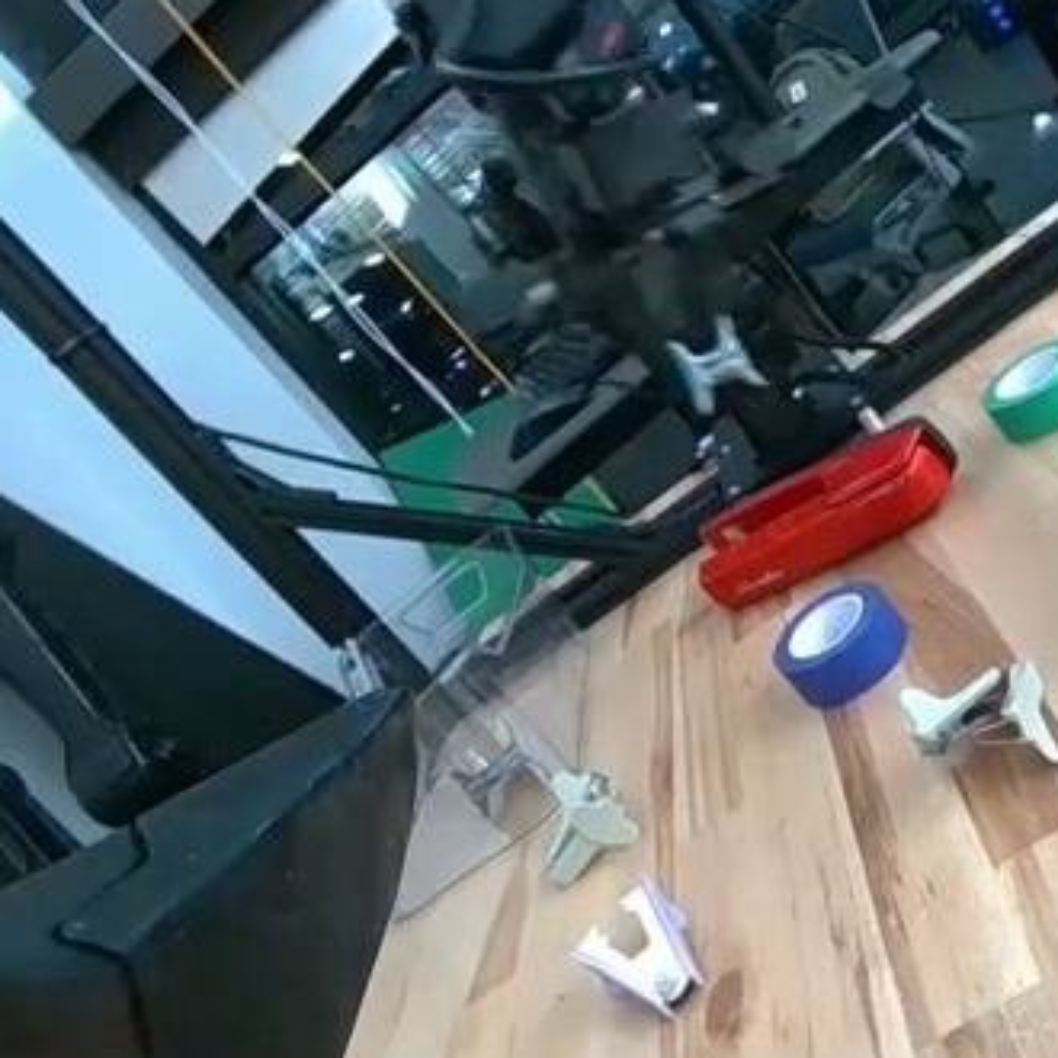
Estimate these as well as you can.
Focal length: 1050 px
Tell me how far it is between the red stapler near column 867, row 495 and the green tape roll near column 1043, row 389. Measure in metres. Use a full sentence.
The actual distance between the red stapler near column 867, row 495 and the green tape roll near column 1043, row 389 is close to 0.107 m.

